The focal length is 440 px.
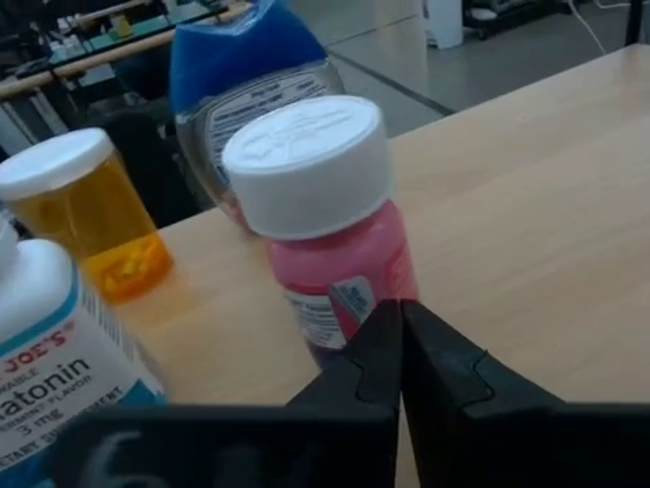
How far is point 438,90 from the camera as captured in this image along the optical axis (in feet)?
9.209

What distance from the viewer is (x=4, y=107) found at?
2.286 metres

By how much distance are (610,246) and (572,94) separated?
0.138 m

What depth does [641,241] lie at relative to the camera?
0.470 feet

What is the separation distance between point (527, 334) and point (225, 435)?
11.8 centimetres

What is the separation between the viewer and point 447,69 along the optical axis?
3.055m

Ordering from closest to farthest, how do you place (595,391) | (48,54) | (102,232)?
1. (595,391)
2. (102,232)
3. (48,54)

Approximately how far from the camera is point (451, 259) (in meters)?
0.163

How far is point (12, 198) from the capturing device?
0.167 meters

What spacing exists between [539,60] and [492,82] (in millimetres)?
413

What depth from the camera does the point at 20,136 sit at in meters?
2.411

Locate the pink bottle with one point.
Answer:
[327, 231]

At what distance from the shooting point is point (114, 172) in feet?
0.604

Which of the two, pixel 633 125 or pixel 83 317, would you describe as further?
pixel 633 125

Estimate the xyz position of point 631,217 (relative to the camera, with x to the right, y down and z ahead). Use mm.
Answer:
(115, -10, 153)

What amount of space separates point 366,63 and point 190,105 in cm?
381.3

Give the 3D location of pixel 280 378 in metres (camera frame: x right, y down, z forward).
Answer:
(-0.014, 0.043, 0.142)

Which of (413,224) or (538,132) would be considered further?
(538,132)
